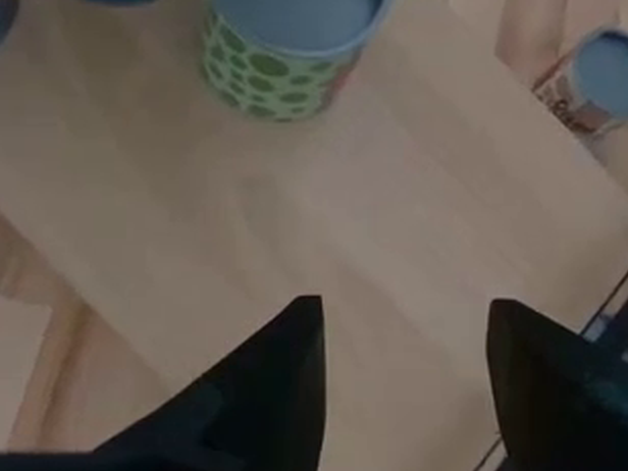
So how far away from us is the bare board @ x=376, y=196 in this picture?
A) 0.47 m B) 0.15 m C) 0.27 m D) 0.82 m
C) 0.27 m
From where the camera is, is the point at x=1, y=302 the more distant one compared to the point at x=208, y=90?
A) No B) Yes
B) Yes
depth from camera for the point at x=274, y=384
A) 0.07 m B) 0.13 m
A) 0.07 m
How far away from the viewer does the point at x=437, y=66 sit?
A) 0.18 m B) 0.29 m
B) 0.29 m
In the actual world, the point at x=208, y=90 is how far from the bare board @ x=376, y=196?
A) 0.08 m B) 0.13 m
A) 0.08 m
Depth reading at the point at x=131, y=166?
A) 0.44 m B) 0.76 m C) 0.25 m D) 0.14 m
C) 0.25 m
